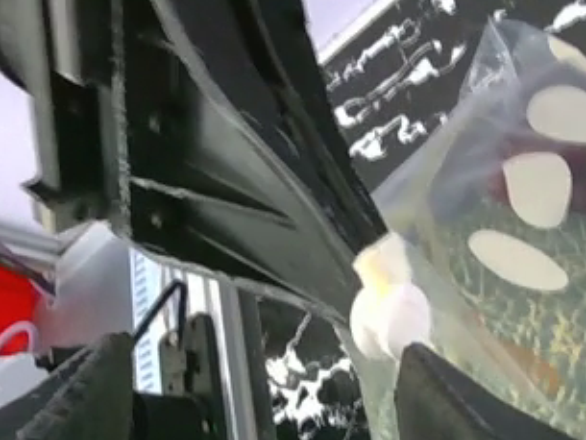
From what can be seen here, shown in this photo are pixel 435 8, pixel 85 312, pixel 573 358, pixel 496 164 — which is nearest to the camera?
pixel 573 358

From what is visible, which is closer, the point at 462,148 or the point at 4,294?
the point at 462,148

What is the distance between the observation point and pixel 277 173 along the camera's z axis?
18.1cm

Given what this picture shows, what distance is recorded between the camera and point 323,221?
180 millimetres

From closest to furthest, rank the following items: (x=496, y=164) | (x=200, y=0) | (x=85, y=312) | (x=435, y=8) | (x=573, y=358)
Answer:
1. (x=200, y=0)
2. (x=573, y=358)
3. (x=496, y=164)
4. (x=435, y=8)
5. (x=85, y=312)

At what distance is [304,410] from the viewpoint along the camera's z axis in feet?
1.711

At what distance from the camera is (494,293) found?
211 mm

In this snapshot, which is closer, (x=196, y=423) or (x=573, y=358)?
(x=573, y=358)

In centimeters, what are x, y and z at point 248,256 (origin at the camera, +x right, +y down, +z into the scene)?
(-1.2, 1.0, 20.5)

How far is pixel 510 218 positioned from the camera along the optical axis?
229 millimetres

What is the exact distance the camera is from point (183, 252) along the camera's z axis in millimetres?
212

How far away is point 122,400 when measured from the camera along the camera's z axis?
0.134m

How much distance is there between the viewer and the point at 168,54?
0.191 metres

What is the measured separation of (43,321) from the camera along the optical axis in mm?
873

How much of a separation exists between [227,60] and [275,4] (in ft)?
0.074

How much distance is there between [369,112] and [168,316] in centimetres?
25.9

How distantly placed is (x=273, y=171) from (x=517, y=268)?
8.0 cm

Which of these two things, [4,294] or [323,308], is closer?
[323,308]

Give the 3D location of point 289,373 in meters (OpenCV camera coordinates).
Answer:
(-0.003, 0.112, 0.543)

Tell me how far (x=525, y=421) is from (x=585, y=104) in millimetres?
199

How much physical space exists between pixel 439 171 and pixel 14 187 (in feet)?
2.142

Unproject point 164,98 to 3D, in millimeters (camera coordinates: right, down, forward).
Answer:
(-34, -31, 197)

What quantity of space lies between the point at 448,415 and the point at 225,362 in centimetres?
50.7
